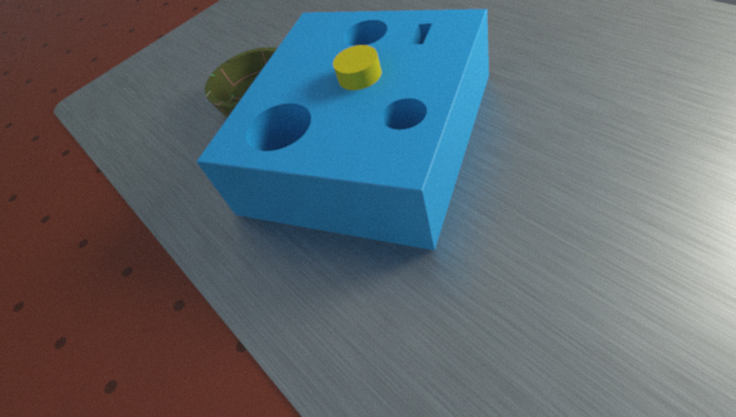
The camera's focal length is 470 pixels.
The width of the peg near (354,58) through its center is 0.024 metres.
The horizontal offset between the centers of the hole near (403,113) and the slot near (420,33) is 0.065 metres.
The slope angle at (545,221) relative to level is 0°.
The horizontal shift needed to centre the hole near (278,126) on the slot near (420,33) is 0.096 metres.
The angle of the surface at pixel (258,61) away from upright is 13°.
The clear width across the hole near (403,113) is 0.022 metres.
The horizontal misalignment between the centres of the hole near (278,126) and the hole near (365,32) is 0.083 metres.
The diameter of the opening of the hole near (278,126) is 0.035 metres.
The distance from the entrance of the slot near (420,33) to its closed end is 0.009 metres.
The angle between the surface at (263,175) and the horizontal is 90°.
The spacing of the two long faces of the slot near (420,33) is 0.008 metres.
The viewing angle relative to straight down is 40°.
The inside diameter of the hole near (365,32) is 0.026 metres.
